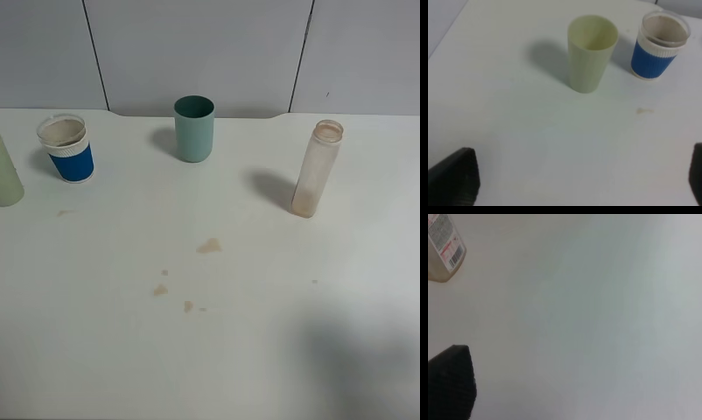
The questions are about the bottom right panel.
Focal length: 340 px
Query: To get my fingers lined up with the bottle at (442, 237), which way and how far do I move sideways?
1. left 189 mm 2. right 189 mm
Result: 1
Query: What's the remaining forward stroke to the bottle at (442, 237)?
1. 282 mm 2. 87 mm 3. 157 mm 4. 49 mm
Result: 1
